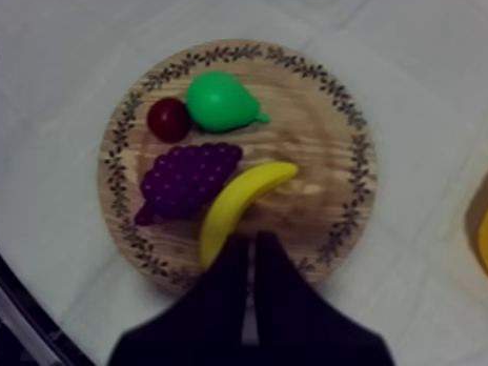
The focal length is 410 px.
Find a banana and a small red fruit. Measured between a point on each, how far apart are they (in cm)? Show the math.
Banana: at (268, 174), depth ≈ 41.1 cm
Small red fruit: at (168, 114), depth ≈ 42.1 cm
Offset in the image plane ≈ 12.3 cm
Depth offset = 42.1 − 41.1 = 1.0 cm
Straight-line distance = √(offset in the image plane² + depth offset²) = √(12.3² + 1.0²) = 12.3 cm
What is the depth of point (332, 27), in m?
0.50
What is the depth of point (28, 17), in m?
0.51
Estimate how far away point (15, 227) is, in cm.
42.3
